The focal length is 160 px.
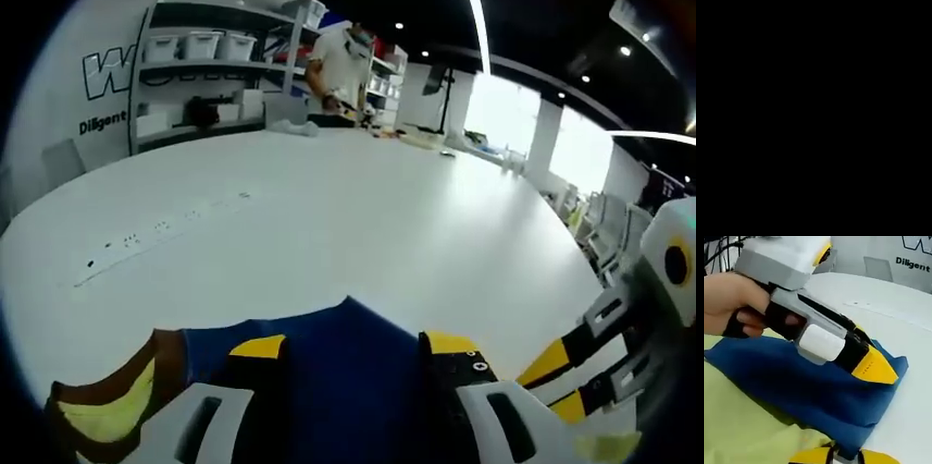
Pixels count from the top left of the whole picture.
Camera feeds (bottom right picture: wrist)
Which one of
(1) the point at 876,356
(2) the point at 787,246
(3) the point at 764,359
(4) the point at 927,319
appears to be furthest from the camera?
(4) the point at 927,319

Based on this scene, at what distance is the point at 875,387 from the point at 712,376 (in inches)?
8.24

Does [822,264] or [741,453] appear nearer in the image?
[741,453]

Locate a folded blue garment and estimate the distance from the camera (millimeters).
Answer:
(818, 387), 161 millimeters

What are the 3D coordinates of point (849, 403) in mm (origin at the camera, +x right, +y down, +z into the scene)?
(28, 48, 136)

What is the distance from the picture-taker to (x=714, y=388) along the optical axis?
6.69 inches

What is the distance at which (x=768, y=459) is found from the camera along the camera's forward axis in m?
0.10

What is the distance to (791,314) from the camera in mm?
117

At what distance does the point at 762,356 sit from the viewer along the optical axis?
0.696 ft

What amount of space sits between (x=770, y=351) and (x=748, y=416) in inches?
4.02

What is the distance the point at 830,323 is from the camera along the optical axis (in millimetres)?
122

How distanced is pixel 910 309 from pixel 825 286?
0.32 m

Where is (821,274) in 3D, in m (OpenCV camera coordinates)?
(0.009, -0.464, 0.918)

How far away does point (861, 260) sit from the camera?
7.306 feet

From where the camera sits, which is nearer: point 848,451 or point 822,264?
point 848,451

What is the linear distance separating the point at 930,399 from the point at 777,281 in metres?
0.19

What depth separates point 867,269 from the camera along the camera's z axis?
1.62 m

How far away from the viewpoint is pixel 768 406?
5.81 inches
